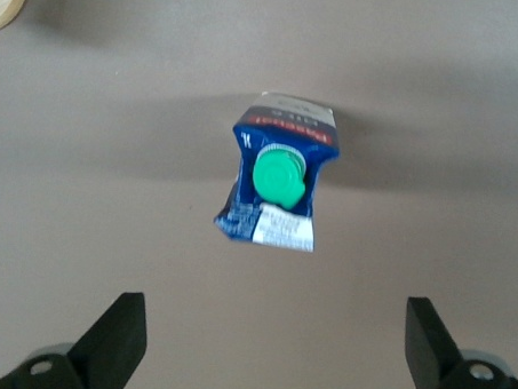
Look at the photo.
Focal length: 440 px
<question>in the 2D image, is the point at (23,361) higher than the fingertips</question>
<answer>No.</answer>
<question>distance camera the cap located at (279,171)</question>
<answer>Approximately 26.9 cm.</answer>
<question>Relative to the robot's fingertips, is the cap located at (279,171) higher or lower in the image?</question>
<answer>Higher.</answer>
